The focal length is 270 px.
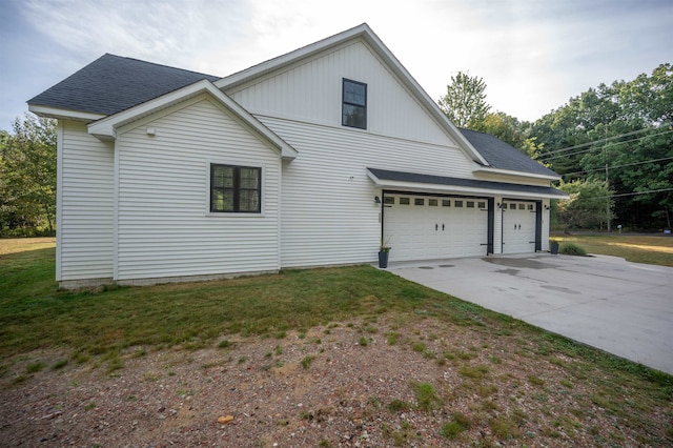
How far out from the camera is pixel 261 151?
7.38 m

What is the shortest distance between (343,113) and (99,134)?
653cm

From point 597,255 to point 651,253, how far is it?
3561 millimetres

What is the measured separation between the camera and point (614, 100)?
39000 millimetres

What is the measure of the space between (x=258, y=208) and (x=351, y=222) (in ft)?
10.7

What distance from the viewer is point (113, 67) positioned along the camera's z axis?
8.53m

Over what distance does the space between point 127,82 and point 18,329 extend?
6991 mm

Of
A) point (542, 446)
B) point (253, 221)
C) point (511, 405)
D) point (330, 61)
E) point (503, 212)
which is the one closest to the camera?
point (542, 446)

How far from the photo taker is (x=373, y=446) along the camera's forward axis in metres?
1.98

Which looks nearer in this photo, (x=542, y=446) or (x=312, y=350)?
(x=542, y=446)

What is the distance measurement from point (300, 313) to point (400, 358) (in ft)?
6.49

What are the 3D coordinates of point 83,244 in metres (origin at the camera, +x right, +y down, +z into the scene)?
(-5.79, 0.47, 6.24)

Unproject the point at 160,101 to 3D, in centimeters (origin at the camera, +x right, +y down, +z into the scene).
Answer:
(-401, -279, 620)

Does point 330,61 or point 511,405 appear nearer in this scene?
point 511,405

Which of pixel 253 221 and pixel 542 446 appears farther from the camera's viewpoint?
pixel 253 221

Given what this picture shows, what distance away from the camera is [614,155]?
34.0 metres

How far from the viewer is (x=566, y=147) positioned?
40.4 metres

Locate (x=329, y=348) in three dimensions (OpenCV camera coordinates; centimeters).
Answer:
(-9, 159, 348)

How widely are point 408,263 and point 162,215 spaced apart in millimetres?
7743

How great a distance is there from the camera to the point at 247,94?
7953 mm

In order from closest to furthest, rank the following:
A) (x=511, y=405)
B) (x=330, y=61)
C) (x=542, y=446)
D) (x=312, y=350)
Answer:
(x=542, y=446)
(x=511, y=405)
(x=312, y=350)
(x=330, y=61)

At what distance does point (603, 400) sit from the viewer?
8.45 ft

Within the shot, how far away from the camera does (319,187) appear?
873 cm
